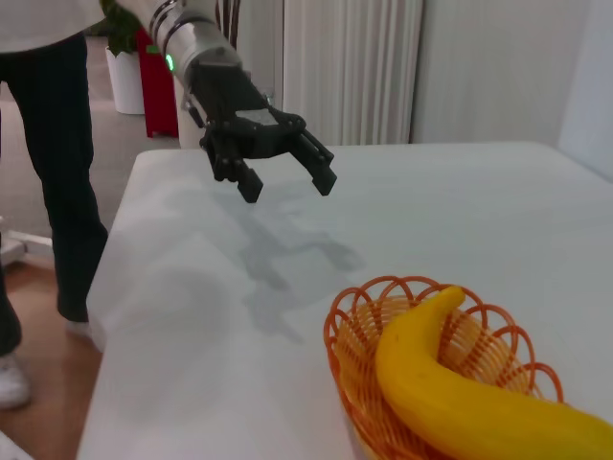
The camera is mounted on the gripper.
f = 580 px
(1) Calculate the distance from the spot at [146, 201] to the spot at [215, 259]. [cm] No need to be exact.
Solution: From the spot at [146, 201] to the spot at [215, 259] it is 16 centimeters.
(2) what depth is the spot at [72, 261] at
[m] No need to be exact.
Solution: In this image, the depth of the spot at [72, 261] is roughly 1.38 meters.
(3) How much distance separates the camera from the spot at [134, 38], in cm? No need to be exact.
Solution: From where the picture was taken, the spot at [134, 38] is about 301 centimeters away.
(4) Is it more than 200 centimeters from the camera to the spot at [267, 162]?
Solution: no
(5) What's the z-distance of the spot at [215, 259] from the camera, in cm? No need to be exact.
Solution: Along the camera's viewing axis, the spot at [215, 259] is 52 centimeters out.
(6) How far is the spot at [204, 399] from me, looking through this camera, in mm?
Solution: From the lens, the spot at [204, 399] is about 359 millimeters away.
